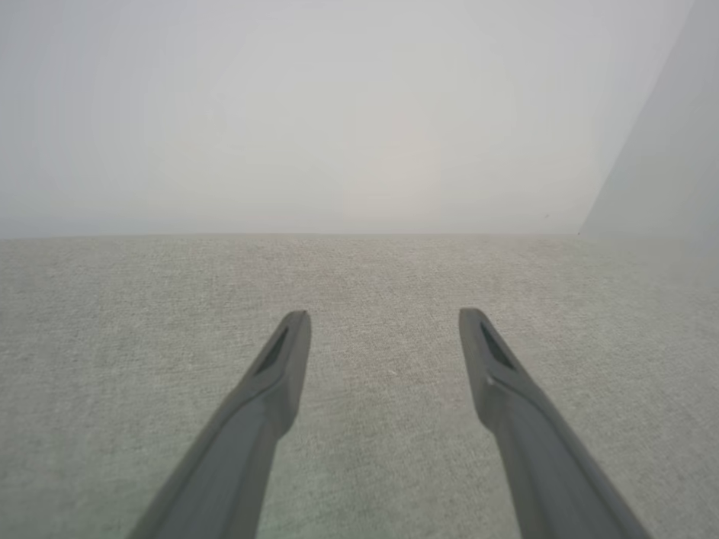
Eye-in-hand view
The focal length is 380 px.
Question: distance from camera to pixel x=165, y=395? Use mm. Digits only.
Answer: 172

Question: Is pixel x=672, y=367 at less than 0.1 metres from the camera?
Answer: no

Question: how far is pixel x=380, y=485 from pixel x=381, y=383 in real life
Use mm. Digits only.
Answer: 46

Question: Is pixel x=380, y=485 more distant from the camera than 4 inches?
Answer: yes

